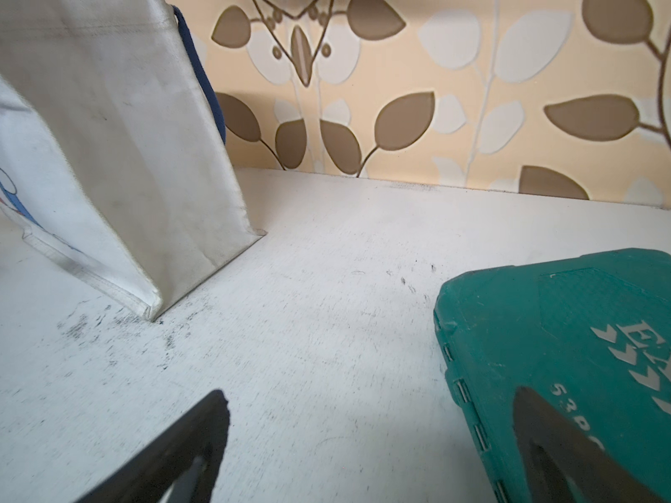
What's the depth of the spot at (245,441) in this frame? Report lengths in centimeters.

19.7 cm

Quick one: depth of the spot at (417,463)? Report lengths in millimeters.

170 mm

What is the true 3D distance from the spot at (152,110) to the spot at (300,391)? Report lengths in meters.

0.265 m

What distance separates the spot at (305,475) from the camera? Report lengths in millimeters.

177 mm

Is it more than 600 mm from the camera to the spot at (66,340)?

Nope

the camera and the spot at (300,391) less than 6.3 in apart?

Nope

